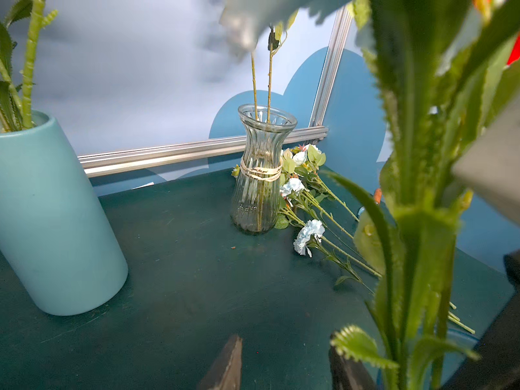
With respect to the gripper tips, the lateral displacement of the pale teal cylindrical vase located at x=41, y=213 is 218mm to the left.
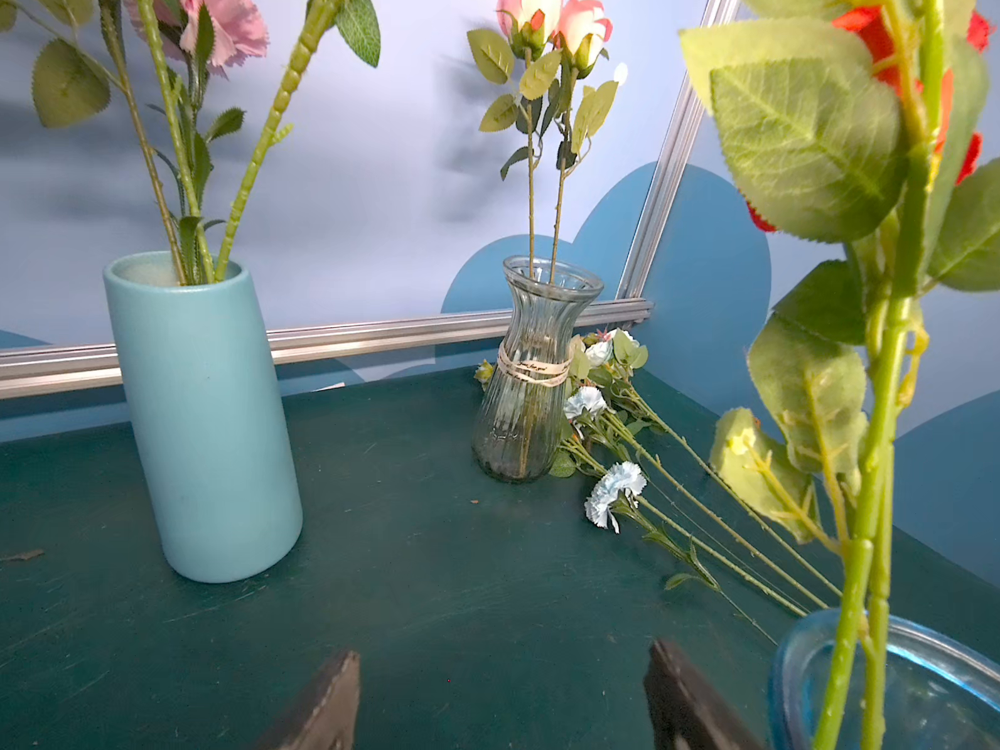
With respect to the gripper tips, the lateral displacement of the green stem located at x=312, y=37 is 79mm to the left.
